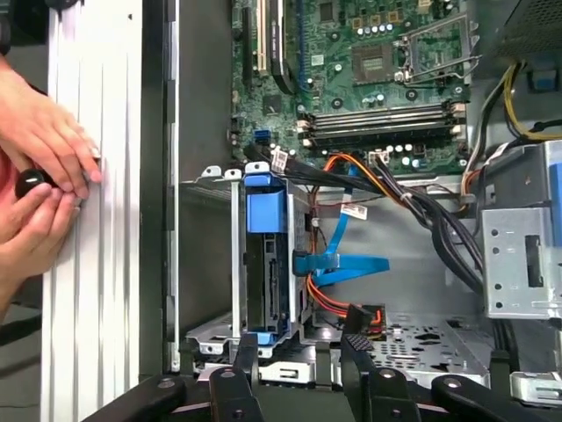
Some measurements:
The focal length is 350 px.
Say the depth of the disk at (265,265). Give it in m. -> 0.240 m.
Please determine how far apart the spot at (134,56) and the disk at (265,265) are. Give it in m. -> 0.387 m.
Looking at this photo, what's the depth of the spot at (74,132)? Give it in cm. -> 46.0 cm.
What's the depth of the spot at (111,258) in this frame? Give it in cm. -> 45.7 cm.
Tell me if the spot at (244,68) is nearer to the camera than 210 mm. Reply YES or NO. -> NO.
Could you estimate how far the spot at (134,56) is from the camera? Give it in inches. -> 18.5 in.
